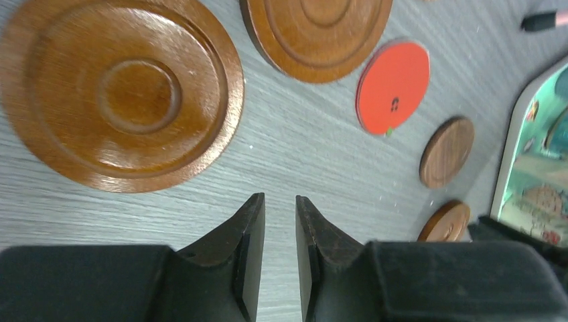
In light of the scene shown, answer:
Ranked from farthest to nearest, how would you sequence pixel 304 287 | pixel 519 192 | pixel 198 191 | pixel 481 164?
1. pixel 519 192
2. pixel 481 164
3. pixel 198 191
4. pixel 304 287

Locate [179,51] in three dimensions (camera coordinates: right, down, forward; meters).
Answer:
(-0.053, -0.055, 0.146)

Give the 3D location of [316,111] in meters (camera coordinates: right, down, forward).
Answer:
(0.025, -0.037, 0.218)

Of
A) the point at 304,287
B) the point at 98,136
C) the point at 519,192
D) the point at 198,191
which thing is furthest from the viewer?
the point at 519,192

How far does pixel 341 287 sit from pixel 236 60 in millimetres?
141

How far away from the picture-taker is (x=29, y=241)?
154mm

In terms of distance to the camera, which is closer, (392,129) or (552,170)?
(392,129)

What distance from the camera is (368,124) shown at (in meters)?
0.249

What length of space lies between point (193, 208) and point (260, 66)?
0.342 ft

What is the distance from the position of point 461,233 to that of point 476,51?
28.8cm

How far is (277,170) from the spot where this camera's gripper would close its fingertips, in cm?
7.3

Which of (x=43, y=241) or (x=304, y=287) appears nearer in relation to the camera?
(x=304, y=287)

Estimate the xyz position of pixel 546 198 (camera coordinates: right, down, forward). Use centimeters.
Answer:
(38.9, 5.5, 42.3)

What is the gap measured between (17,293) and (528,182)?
1.897ft

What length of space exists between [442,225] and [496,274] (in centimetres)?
43.3

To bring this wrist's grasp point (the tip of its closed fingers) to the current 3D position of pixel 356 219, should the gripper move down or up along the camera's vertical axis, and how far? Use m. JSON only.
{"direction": "down", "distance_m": 0.043}

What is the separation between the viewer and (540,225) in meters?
0.477

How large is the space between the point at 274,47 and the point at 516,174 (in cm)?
48.0

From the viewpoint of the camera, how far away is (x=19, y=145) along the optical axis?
5.34 inches

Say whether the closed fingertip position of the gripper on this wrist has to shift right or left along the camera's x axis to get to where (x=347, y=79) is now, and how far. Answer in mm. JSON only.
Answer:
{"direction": "right", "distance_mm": 52}

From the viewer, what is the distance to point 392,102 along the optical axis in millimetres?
254

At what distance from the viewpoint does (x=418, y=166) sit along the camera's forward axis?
0.324m

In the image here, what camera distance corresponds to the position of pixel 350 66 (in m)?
0.202

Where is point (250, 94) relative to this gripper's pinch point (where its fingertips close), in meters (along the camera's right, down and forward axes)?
(-0.018, -0.061, 0.036)

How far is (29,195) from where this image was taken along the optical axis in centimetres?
14.6

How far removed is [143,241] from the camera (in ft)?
0.620

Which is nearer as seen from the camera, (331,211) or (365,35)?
(365,35)
